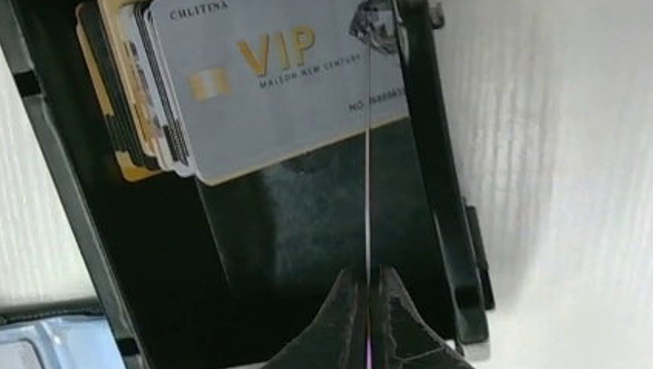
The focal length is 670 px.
Check if the holder located at 3,358 is closer to camera than the thin credit card located at 368,156. Answer yes or no.
no

Looking at this photo, what's the depth of the black tray located at 446,187?
~19.3 cm

What's the z-distance of the spot at 497,294 from the camera?
~28.5 cm

